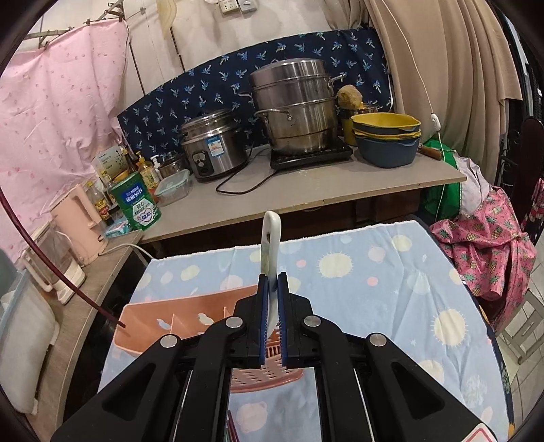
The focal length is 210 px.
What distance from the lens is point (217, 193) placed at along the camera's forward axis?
69.8cm

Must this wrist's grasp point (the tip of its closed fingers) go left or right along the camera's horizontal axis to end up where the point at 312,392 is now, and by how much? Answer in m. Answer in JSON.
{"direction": "right", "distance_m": 0.048}

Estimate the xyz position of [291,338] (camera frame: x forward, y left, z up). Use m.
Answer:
(0.069, -0.007, -0.040)

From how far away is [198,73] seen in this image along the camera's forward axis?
0.75 meters

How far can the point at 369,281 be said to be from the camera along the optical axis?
318 mm

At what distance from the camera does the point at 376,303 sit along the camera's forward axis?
28.0 cm

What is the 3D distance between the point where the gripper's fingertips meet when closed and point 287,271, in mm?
255

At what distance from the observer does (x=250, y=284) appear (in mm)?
374

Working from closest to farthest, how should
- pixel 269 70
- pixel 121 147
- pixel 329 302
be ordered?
pixel 329 302
pixel 269 70
pixel 121 147

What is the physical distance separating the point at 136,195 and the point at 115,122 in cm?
72.2

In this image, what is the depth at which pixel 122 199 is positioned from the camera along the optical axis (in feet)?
1.81

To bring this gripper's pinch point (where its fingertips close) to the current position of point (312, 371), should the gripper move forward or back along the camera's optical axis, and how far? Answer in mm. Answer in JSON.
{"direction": "forward", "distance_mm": 95}

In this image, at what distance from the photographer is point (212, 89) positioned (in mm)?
809

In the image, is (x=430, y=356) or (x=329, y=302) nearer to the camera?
(x=430, y=356)

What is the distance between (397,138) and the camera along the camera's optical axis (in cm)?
47.6

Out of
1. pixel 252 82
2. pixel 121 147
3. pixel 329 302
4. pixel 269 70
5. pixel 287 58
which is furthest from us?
pixel 121 147

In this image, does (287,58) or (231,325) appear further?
(287,58)

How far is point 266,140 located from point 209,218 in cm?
63.1

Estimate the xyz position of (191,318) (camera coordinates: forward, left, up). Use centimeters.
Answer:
(21.0, 9.3, -10.2)

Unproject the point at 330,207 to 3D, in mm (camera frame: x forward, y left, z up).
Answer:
(640, -179, 65)

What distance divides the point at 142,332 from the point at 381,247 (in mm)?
417

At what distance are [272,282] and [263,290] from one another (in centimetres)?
1.3

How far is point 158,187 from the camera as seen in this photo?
0.76m

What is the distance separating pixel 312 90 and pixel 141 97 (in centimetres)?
101.5

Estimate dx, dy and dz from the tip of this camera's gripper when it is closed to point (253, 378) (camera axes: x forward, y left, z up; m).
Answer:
(0.064, 0.023, -0.132)

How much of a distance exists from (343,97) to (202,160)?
0.58 metres

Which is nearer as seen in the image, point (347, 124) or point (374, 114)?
point (374, 114)
